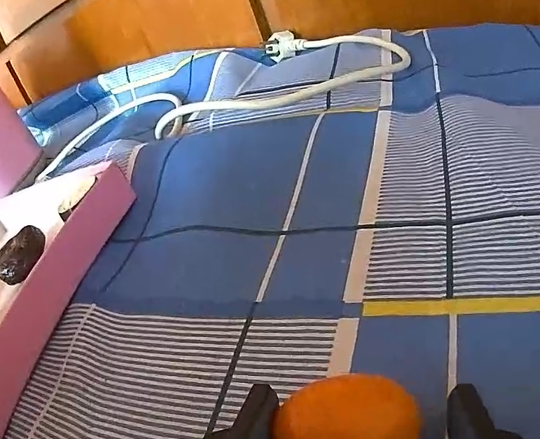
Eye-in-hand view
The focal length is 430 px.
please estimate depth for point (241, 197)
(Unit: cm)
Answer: ~23.8 cm
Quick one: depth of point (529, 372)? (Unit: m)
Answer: ~0.110 m
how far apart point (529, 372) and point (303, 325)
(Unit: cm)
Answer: ~8.4 cm
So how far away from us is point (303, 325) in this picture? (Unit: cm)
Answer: ~15.9 cm
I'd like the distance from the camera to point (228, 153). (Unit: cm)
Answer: ~27.2 cm
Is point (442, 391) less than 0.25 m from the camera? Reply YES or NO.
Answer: YES
